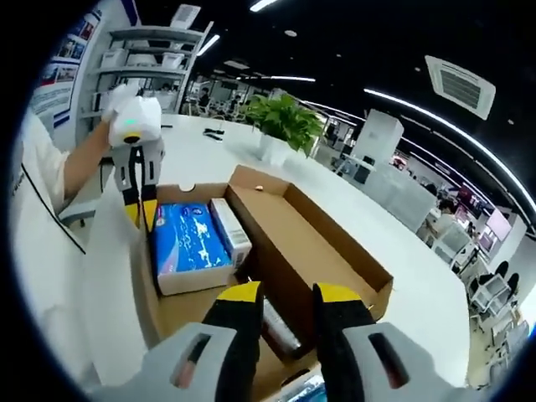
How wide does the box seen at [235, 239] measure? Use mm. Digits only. 33
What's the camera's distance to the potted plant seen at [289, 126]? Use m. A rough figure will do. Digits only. 0.68
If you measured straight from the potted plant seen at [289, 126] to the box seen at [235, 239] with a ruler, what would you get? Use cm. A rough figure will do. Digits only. 59
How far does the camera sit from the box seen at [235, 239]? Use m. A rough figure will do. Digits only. 0.23
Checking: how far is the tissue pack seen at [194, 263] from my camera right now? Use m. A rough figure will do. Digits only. 0.18
